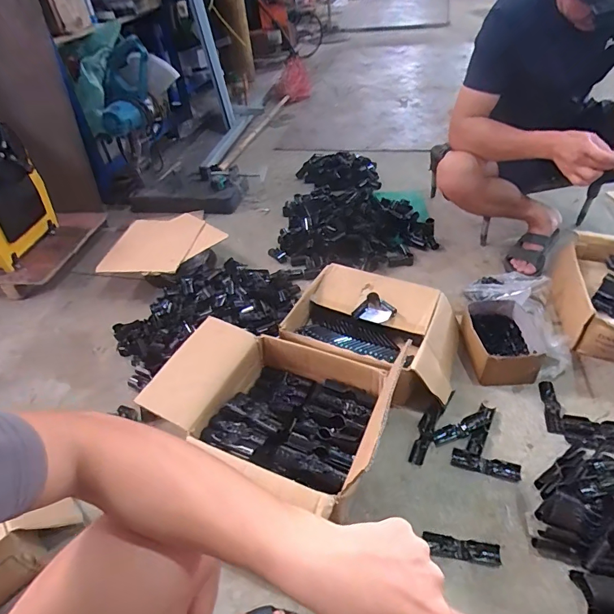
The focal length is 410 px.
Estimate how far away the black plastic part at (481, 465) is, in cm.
83.8
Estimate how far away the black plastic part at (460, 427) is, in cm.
89.8
